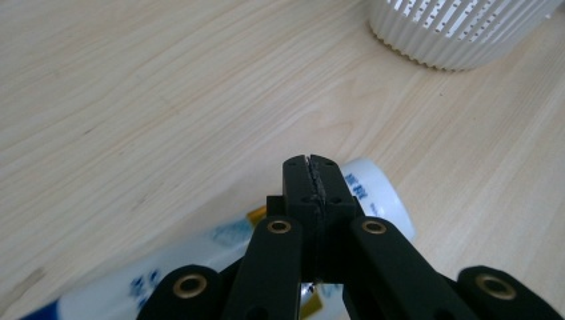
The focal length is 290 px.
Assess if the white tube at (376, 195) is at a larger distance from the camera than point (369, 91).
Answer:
no
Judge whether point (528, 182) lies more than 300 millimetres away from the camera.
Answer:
no
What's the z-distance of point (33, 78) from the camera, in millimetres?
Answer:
188 millimetres
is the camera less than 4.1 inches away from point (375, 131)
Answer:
no
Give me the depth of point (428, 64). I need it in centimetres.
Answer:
21.6 centimetres
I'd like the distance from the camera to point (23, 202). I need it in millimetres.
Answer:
155 millimetres
